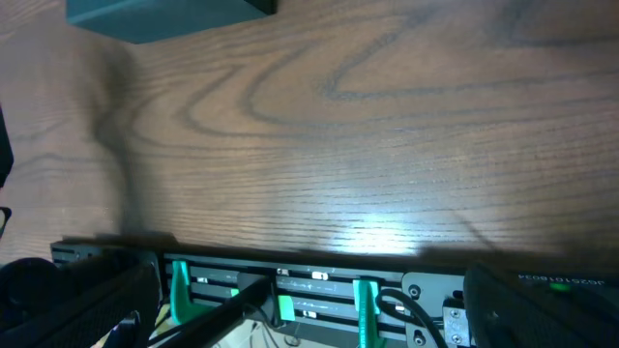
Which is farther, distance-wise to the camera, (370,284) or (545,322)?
(370,284)

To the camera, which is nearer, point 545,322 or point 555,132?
point 545,322

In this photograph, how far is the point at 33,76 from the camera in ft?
1.771

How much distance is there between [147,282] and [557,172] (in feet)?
0.843

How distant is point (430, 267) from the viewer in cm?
24.9

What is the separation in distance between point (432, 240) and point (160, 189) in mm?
340

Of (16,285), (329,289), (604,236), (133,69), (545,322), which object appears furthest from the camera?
(133,69)

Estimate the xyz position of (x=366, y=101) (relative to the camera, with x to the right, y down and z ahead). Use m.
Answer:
(0.052, -0.062, 0.275)

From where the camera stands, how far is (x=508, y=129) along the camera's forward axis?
0.228 m

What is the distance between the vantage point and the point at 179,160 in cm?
39.3

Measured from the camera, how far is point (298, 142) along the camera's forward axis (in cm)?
31.1

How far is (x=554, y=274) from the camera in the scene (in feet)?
0.679

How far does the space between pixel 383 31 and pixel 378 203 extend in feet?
0.482

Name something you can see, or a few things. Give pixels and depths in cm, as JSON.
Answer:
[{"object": "rail", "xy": [309, 289], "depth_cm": 30.1}]

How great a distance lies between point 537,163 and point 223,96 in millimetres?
297

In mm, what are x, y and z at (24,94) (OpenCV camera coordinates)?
(-510, -142, 562)

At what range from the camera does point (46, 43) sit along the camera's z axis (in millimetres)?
509

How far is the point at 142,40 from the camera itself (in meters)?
0.376
